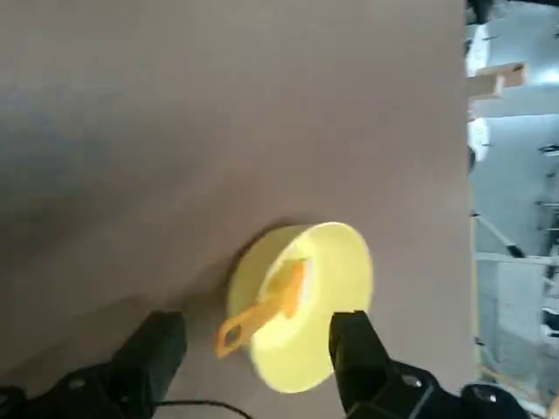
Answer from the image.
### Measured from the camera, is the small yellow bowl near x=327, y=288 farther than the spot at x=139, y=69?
Yes

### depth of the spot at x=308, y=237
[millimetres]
257

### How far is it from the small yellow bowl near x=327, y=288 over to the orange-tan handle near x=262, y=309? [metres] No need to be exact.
0.10

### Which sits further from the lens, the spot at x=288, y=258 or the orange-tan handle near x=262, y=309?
spot at x=288, y=258

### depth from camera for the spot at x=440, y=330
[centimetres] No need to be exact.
51

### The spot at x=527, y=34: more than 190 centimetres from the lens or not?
Yes

